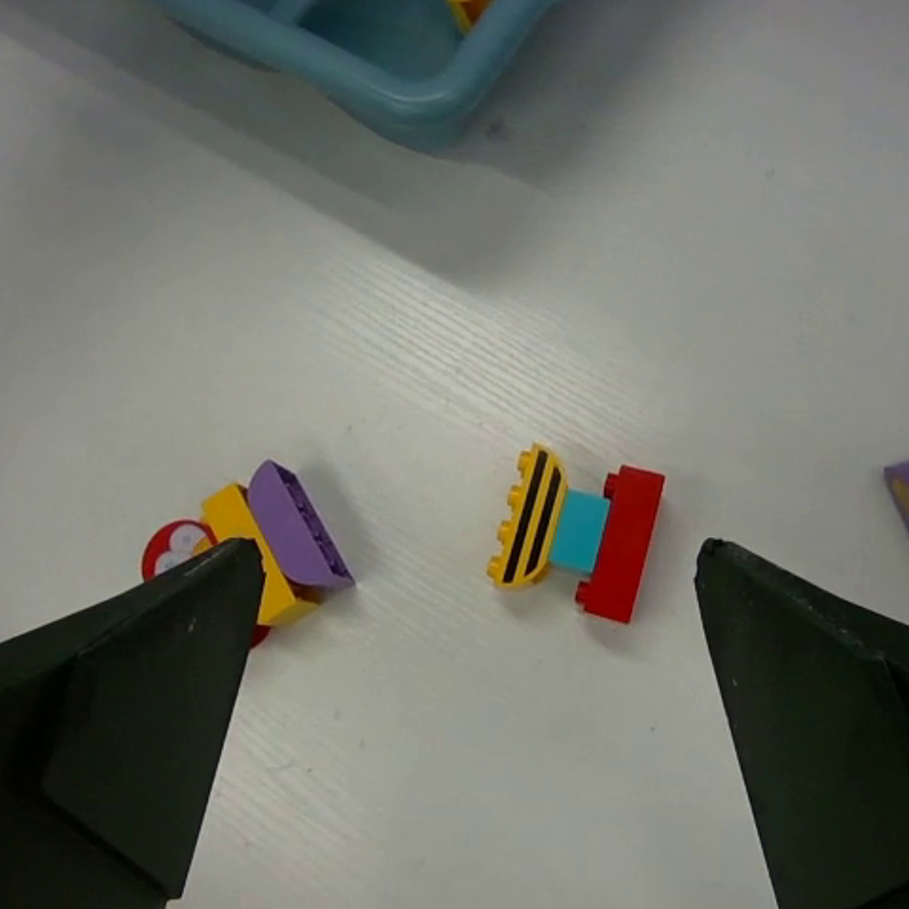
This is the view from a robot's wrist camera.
Question: From the camera's view, the space between the purple brick at x=311, y=559 and the small teal brick at x=584, y=512 lies on which side of the small teal brick at x=584, y=512, left or right?
Answer: left

Question: If this photo were rotated 90 degrees counterclockwise, would the purple brick at x=311, y=559 end up below or above the small teal brick at x=584, y=512?
Answer: below

